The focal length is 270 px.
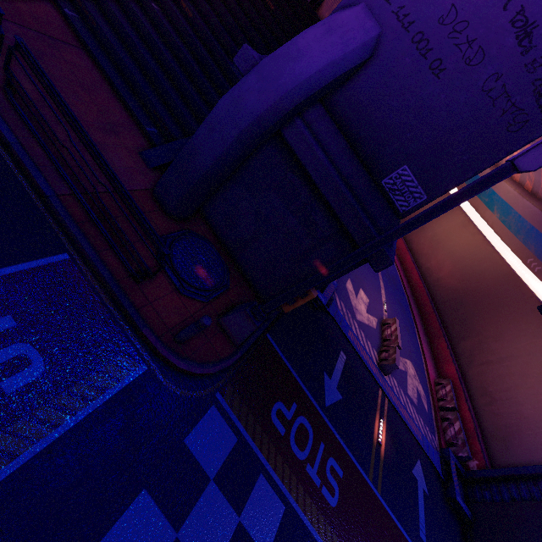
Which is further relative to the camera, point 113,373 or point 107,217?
point 107,217

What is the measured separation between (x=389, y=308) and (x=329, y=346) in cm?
1034

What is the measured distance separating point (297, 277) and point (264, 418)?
3719 millimetres

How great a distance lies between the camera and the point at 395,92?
5.82m

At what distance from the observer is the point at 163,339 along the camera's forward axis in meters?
5.54

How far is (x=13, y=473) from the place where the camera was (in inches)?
135

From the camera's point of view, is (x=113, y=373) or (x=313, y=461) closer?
(x=113, y=373)

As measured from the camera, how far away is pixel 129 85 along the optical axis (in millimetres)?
8719

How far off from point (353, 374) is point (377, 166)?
8.03 m

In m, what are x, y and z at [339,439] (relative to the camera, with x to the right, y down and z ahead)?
(2.09, 5.17, 8.29)

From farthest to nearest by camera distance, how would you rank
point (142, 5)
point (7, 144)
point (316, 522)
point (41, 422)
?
point (142, 5) > point (316, 522) > point (7, 144) > point (41, 422)

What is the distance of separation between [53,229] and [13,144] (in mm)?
1846

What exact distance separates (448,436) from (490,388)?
5.20 metres

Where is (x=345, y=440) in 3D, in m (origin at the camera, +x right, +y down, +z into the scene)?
(2.35, 5.33, 8.51)

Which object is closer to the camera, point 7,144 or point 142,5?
point 7,144

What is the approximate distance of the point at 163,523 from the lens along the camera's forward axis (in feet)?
14.0

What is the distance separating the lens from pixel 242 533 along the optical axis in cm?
503

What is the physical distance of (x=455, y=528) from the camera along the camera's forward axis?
35.4 feet

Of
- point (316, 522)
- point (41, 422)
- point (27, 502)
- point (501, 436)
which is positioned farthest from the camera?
point (501, 436)

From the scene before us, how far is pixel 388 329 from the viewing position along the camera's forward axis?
15.6 metres

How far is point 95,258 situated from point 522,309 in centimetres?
2576

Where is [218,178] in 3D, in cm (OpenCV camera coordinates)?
(-126, -225, 658)

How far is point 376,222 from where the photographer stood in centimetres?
643
